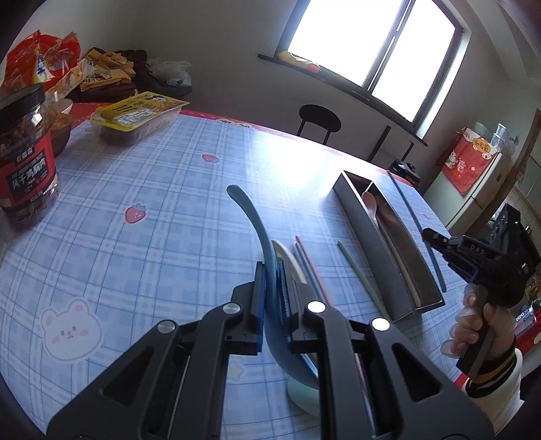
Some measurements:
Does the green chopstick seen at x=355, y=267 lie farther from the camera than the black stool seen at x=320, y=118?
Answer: no
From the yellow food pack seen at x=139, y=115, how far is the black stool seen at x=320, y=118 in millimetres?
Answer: 982 mm
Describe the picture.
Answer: A black gripper holds a long blue utensil over a table with chopsticks, a utensil box and food packs, while a hand at the right holds another gripper.
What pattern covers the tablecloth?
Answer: Checked
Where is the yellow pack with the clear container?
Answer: The yellow pack is on top of the clear container.
